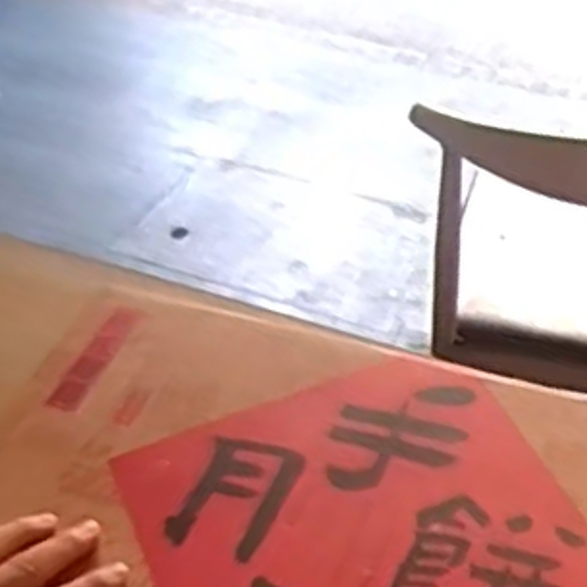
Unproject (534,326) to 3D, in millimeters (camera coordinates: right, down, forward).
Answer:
(289, 39, 1314)

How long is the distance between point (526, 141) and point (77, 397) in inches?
24.77

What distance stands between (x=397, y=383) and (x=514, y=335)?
0.662 meters

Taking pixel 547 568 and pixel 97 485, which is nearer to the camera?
pixel 547 568

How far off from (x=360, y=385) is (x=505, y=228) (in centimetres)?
86.0

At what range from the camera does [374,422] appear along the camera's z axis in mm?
651

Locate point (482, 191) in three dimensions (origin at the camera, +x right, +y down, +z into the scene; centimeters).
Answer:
(26.0, -13.9, 153.3)

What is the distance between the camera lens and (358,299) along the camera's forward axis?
6.912 feet

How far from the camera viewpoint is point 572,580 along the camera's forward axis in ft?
1.826

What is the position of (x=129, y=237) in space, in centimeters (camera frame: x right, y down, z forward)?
(-32.7, -10.9, 226.6)

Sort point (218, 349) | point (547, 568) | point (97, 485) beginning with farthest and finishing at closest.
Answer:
point (218, 349)
point (97, 485)
point (547, 568)

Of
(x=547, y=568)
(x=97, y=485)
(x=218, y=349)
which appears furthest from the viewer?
(x=218, y=349)

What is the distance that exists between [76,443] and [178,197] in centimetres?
176.4

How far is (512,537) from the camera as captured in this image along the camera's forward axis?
0.583 m

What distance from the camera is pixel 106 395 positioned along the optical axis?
2.276 feet

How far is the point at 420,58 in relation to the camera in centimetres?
280.9

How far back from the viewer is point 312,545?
591 mm

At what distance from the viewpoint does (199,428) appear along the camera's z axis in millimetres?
670

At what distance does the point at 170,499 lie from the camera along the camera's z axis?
62.3 cm

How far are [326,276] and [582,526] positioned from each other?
159.4cm

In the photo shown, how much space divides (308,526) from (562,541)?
0.139 metres
